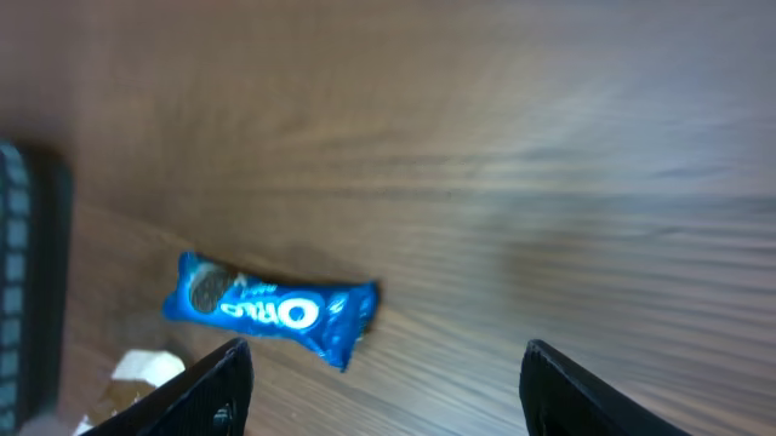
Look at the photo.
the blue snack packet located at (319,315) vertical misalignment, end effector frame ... Down: 3.9 inches.
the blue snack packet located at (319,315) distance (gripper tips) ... 7.0 inches.
